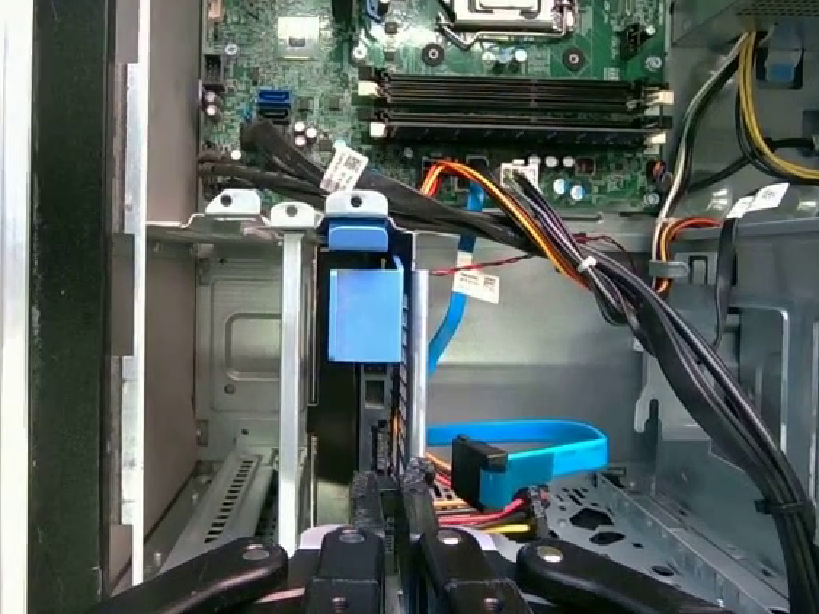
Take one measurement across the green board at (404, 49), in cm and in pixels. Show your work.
Physical span ≈ 24.3 cm
Opposite edges: (202, 49), (664, 49)
Apparent span = 664 - 202 = 462 px
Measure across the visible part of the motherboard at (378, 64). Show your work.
Physical span ≈ 24.0 cm
Opposite edges: (202, 64), (664, 64)
Apparent span = 664 - 202 = 462 px
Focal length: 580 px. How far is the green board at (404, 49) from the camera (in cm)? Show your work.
Distance = focal length · physical span / apparent span = 580 · 24.3 / 462 = 30.5 cm
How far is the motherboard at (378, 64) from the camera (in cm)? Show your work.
Distance = focal length · physical span / apparent span = 580 · 24.0 / 462 = 30.1 cm
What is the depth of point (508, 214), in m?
0.26
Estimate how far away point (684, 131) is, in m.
0.30
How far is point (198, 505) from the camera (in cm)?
24.1
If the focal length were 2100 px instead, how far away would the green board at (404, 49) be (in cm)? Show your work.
Distance = focal length · physical span / apparent span = 2100 · 24.3 / 462 = 110.5 cm
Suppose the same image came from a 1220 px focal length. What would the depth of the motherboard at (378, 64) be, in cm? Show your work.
Distance = focal length · physical span / apparent span = 1220 · 24.0 / 462 = 63.4 cm
